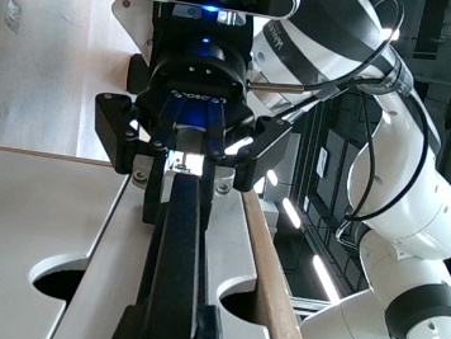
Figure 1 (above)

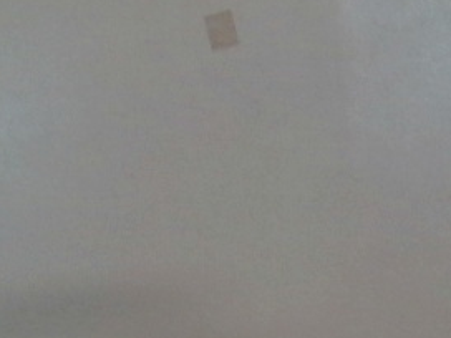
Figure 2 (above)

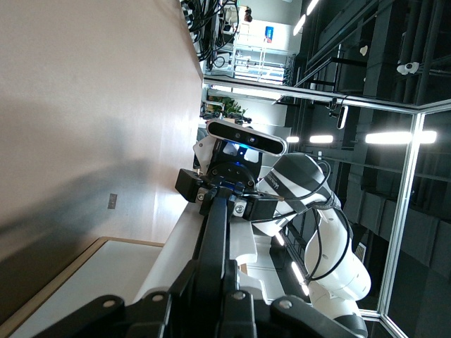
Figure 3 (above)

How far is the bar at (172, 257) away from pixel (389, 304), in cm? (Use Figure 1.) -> The segment joining the bar at (172, 257) and pixel (389, 304) has a length of 52.8 cm.
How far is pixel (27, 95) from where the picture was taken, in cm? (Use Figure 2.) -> Seen from the camera, pixel (27, 95) lies at a depth of 56.4 cm.
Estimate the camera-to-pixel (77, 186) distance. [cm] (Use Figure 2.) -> The range from the camera to pixel (77, 186) is 56.4 cm.
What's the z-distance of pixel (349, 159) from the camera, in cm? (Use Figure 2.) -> The estimated depth of pixel (349, 159) from the camera is 54.1 cm.
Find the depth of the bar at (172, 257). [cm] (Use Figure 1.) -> The bar at (172, 257) lies at roughly 16.8 cm from the camera.
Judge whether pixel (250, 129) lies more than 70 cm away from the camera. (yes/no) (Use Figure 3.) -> no
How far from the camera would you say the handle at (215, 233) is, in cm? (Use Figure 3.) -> Seen from the camera, the handle at (215, 233) lies at a depth of 17.1 cm.
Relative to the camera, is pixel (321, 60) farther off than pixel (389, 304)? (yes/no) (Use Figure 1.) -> no
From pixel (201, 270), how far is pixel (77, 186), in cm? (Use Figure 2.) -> The straight-line distance between pixel (201, 270) and pixel (77, 186) is 13.0 cm.
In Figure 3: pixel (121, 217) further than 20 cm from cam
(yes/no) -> yes
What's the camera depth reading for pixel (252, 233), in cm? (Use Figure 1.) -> Pixel (252, 233) sits 29.1 cm from the camera.
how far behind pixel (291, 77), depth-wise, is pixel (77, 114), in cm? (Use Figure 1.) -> The additional distance from the camera to pixel (77, 114), beyond pixel (291, 77), is 18.5 cm.
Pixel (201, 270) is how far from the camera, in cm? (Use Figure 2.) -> Along the camera's viewing axis, pixel (201, 270) is 55.6 cm out.
